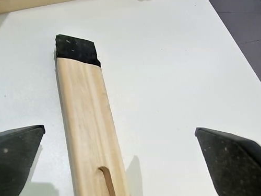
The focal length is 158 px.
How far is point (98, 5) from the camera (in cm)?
18.7
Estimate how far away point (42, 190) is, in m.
0.109
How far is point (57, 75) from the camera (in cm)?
14.0
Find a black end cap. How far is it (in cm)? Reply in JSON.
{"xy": [76, 48], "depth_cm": 14.7}
